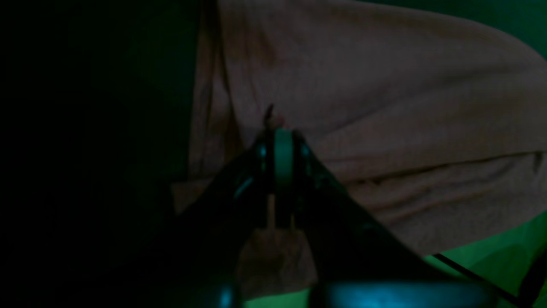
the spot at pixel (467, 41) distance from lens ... 21cm
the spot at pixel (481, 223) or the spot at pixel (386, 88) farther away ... the spot at pixel (481, 223)
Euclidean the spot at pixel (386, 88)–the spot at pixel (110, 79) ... 20cm
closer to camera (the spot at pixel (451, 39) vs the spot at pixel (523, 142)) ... the spot at pixel (451, 39)
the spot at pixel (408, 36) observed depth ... 19cm
